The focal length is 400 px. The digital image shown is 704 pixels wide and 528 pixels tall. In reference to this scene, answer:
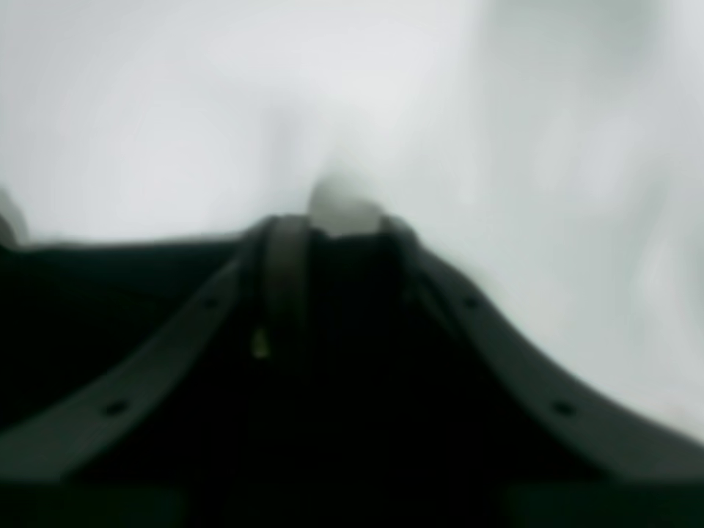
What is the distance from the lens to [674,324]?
11.4cm

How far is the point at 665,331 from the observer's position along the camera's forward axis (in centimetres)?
11.4

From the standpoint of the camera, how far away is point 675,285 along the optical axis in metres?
0.114

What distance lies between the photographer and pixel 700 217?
0.113m

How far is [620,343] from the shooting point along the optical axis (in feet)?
0.379

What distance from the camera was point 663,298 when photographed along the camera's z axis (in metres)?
0.114

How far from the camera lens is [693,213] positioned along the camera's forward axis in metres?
0.113

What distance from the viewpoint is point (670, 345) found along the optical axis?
11.4cm
